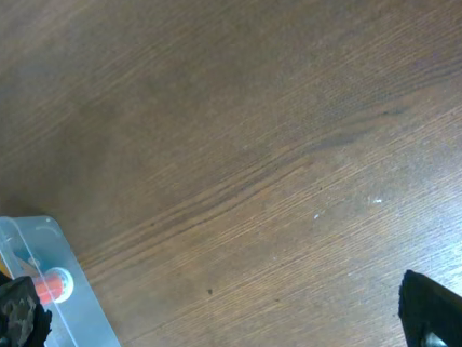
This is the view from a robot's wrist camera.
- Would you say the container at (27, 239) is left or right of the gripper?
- left
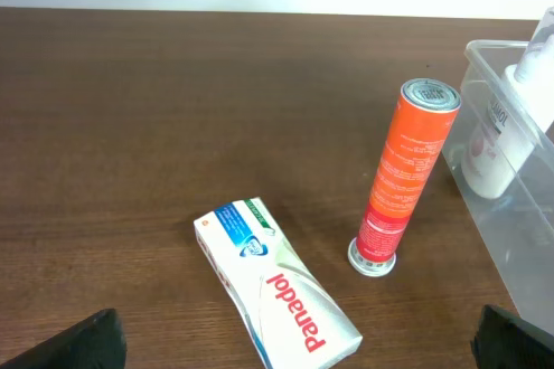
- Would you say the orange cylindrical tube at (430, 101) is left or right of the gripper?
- right
